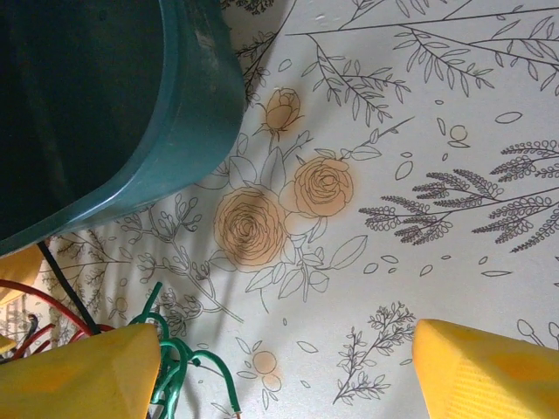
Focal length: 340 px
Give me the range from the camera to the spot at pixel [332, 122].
14.6 cm.
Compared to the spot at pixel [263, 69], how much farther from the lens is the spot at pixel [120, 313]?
The spot at pixel [120, 313] is farther by 4.2 cm.
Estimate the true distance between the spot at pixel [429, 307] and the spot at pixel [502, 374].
My estimate is 7.3 cm.
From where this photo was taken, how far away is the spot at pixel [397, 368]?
About 13.9 cm from the camera.
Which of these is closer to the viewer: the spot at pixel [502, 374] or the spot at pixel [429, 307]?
Going with the spot at pixel [502, 374].
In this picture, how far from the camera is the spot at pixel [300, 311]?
Roughly 15.5 cm.
